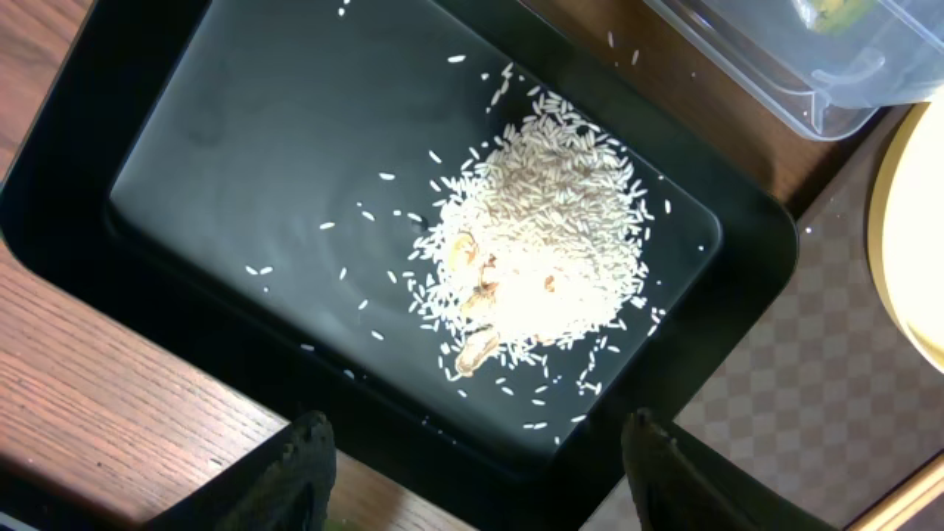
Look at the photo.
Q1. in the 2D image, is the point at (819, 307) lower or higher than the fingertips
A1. higher

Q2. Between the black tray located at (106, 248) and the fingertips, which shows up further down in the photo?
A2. the fingertips

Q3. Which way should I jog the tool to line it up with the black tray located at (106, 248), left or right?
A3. left

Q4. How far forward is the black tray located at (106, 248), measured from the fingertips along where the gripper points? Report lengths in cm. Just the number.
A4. 12.5

